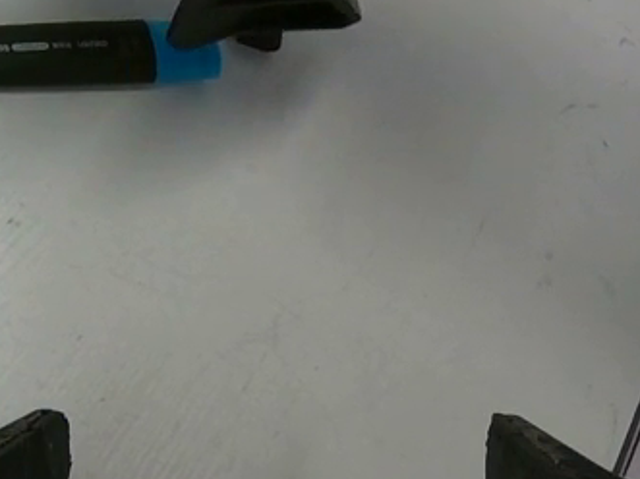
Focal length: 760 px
Q: how far are the fingertips from the blue cap at column 180, row 66, in centimetres? Reply in plain English.
Answer: Approximately 23.6cm.
How much does the wrist need to advance for the fingertips to be even with the blue-capped marker at column 124, row 53, in centimetres? Reply in plain English.
Answer: Roughly 21.6cm ahead of the tips.
which way to nudge the arm for the blue-capped marker at column 124, row 53, left or right
Reply in plain English.
Answer: Left!
